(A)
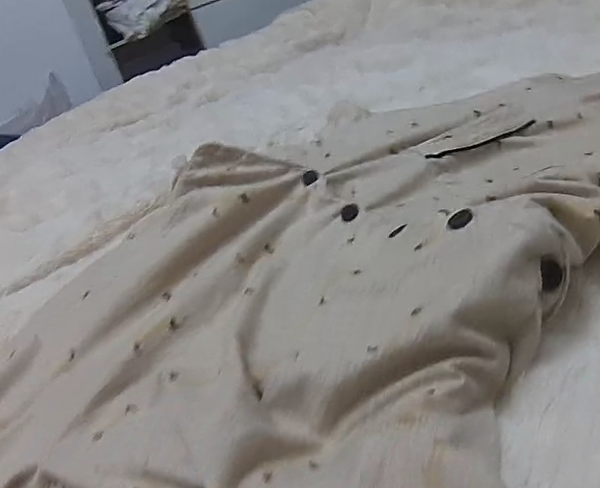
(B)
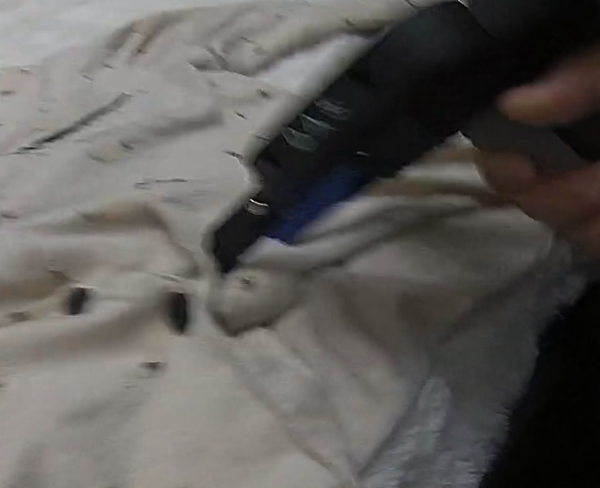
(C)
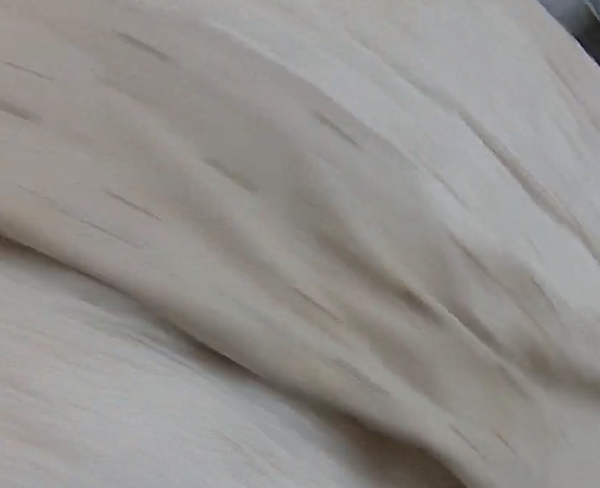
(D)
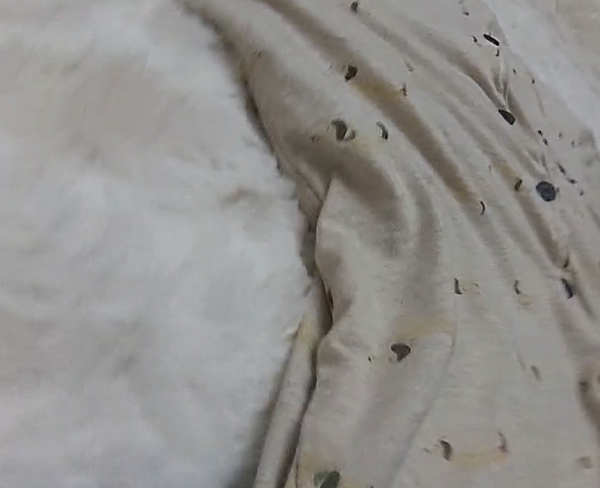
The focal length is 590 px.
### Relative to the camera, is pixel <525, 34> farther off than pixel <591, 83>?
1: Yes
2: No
2

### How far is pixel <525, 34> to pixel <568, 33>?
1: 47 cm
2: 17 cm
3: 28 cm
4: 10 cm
1

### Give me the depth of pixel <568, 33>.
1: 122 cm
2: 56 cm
1

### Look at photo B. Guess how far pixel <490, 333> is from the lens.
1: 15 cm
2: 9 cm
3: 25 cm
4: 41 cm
3

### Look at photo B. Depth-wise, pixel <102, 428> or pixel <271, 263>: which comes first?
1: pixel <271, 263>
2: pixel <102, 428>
2

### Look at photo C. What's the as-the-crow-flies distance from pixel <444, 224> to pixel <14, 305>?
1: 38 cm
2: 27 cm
2

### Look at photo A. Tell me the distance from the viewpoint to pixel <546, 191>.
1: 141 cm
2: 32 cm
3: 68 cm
2

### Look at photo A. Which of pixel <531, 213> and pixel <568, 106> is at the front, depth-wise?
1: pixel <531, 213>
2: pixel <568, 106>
1

